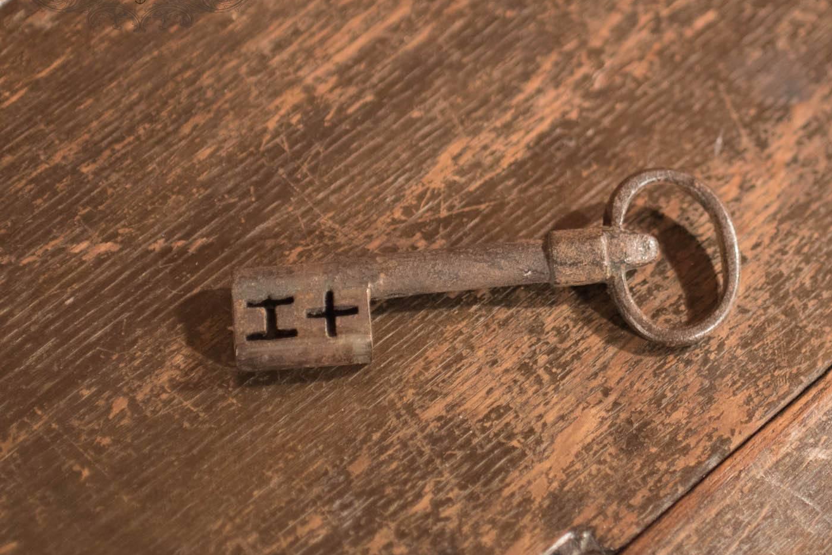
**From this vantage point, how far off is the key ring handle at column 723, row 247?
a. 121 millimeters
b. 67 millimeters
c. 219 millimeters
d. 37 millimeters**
c. 219 millimeters

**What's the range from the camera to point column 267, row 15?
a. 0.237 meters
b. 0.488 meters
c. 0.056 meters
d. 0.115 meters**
a. 0.237 meters

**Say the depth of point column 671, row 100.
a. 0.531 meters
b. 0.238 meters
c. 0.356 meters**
b. 0.238 meters

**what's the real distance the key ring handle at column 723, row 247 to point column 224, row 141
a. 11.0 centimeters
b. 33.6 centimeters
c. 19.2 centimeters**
a. 11.0 centimeters

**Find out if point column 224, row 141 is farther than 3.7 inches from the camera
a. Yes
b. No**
a. Yes

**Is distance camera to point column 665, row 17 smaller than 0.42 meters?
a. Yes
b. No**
a. Yes

